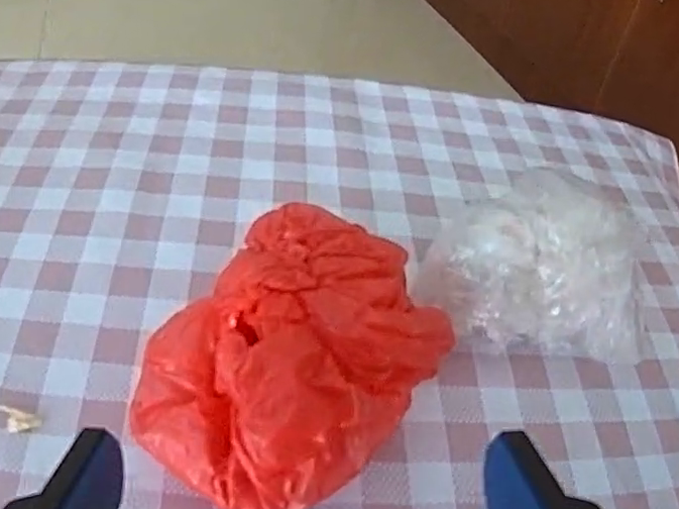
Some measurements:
Input: How far from the camera would you say the red plastic bag is in inches? Roughly is fine. Digits only.
Output: 6
Input: Does the red plastic bag measure less than 0.98in from side to side? Reply YES or NO.
Output: NO.
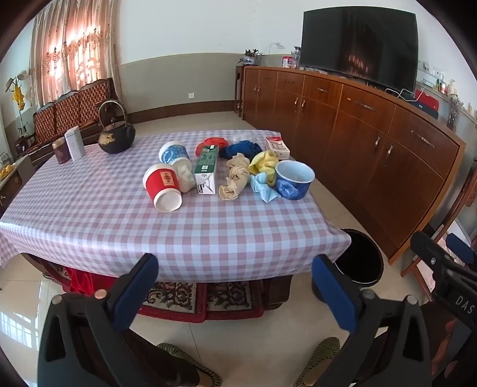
Input: How far from the camera would you say the red paper cup is in inches? Roughly is fine. Digits only.
Output: 12
Input: Does the green milk carton measure less than 0.8in from side to side? Reply YES or NO.
Output: NO.
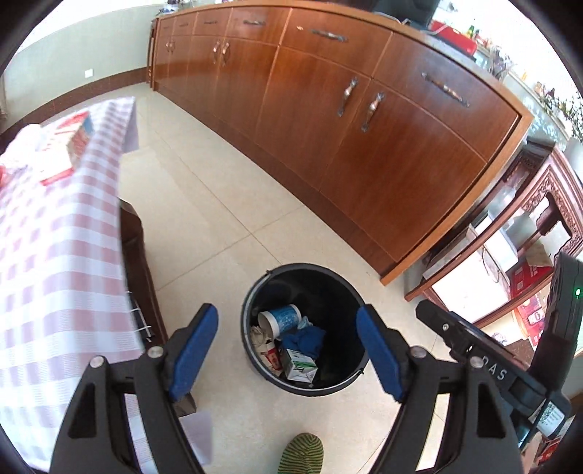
Input: How far from the camera would you say the black bin is in inches? Roughly is fine. Digits only.
Output: 19
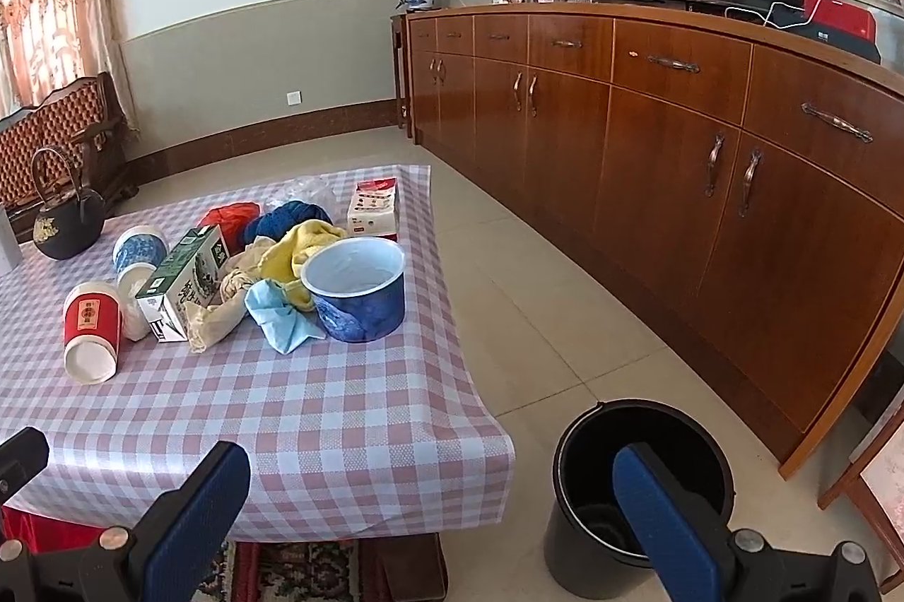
Input: How far from the camera would you say the black bucket is in inches? Roughly is fine. Digits only.
Output: 16
